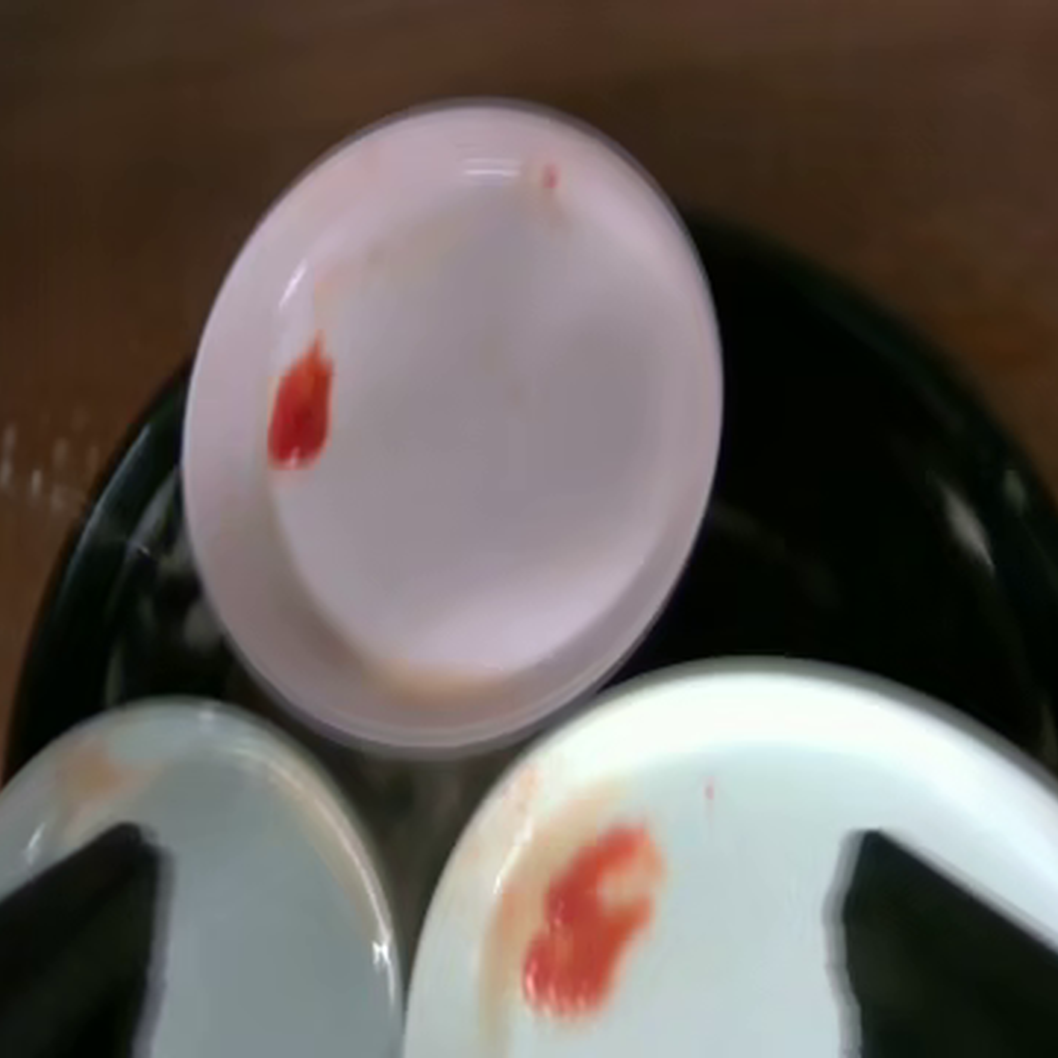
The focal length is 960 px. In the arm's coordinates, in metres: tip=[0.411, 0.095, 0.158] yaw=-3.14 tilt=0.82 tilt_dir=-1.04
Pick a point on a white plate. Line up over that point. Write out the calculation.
White plate: at (753, 759)
Going straight down, the gripper lands at: (802, 823)
Error right in the image ≈ -0.010 m
Error up in the image ≈ 0.015 m
Image right, in the arm's axes = (cos(yaw), sin(yaw)) = (cos(-3.14), sin(-3.14)) = (-1.000, -0.002)
Image up, in the arm's axes = (-sin(yaw), cos(yaw)) = (0.002, -1.000)
Move = error right × image right + error up × image up = -0.010 × (-1.000, -0.002) + 0.015 × (0.002, -1.000) = (0.010, -0.015) m
New position = tip + move = (0.411, 0.095) + (0.010, -0.015) = (0.421, 0.080) m
Length of the move = √(0.010² + (-0.015)²) = 0.018 m
Lined up before the move (within 0.02 m)? 0.018 < 0.02, so yes
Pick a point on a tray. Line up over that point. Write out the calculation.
Tray: at (886, 562)
Going straight down, the gripper lands at: (802, 823)
Error right in the image ≈ 0.023 m
Error up in the image ≈ 0.063 m
Image right, in the arm's axes = (cos(yaw), sin(yaw)) = (cos(-3.14), sin(-3.14)) = (-1.000, -0.002)
Image up, in the arm's axes = (-sin(yaw), cos(yaw)) = (0.002, -1.000)
Move = error right × image right + error up × image up = 0.023 × (-1.000, -0.002) + 0.063 × (0.002, -1.000) = (-0.023, -0.063) m
New position = tip + move = (0.411, 0.095) + (-0.023, -0.063) = (0.388, 0.032) m
Length of the move = √((-0.023)² + (-0.063)²) = 0.067 m
Lined up before the move (within 0.02 m)? 0.067 ≥ 0.02, so no
